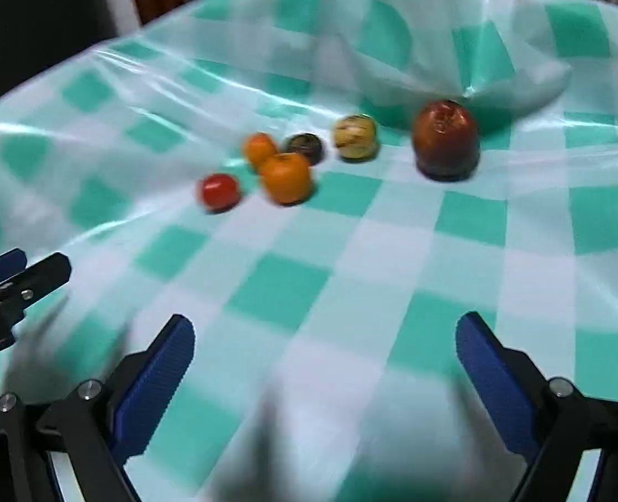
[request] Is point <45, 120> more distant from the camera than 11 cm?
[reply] yes
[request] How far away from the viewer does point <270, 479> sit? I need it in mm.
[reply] 141 mm
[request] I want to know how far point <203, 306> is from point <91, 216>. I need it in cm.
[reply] 18.3 cm
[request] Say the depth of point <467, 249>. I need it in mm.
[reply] 224 mm
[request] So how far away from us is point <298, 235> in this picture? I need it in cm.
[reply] 26.4 cm
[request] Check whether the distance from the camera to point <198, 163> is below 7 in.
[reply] no
